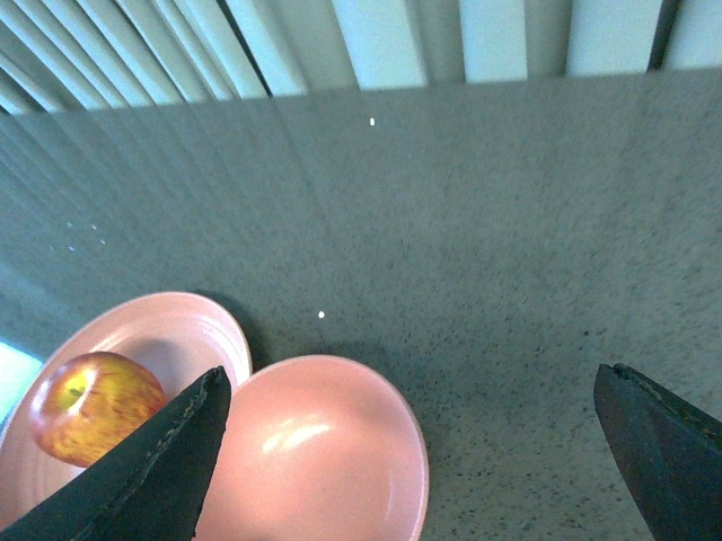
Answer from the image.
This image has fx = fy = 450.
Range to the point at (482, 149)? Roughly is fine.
40 centimeters
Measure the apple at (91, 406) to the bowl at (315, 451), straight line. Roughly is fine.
14 centimeters
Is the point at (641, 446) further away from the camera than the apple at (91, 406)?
No
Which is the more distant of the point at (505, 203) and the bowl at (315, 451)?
The point at (505, 203)
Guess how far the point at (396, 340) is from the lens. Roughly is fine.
31 centimeters
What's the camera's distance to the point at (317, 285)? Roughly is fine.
36 centimeters
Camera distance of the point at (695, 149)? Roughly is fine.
34 centimeters
